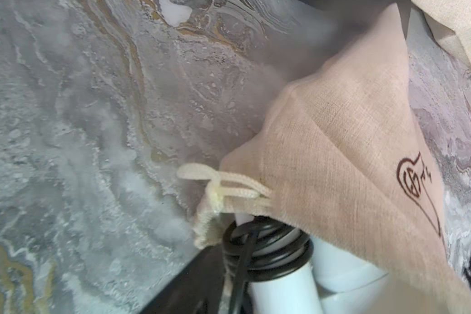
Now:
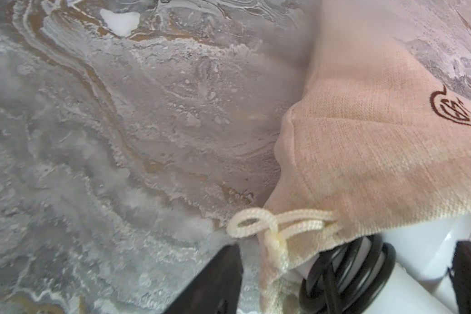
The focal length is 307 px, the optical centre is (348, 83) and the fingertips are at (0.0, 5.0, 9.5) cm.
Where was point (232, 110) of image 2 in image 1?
[244, 124]
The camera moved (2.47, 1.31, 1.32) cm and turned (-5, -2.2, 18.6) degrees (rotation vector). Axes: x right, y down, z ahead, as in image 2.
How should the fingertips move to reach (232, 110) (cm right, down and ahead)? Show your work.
Match in image 1: (244, 124)
Lens distortion: small
With the camera's turn undone = (244, 124) rotated by (5, 2.2, -18.6) degrees = (272, 125)
Parallax in x = 272 − 232 = 40 px
Pixels from centre = 272 − 348 = -76 px
Depth = (focal length × move right − pixels from centre × move ahead) / parallax = (307 × 2.47 − (-76) × 1.32) / 40 = (758.29 − (-100.32)) / 40 = 858.61 / 40 = 21.5 cm
Right of the camera ≈ -8.1 cm
Down from the camera ≈ 1.7 cm
From the fingertips = (right, down, depth) − fingertips = (-8.1, 1.7, 21.5) − (0.0, 5.0, 9.5) = (-8.1, -3.3, 12.0) cm
Would the fingertips close on that exact spot? no
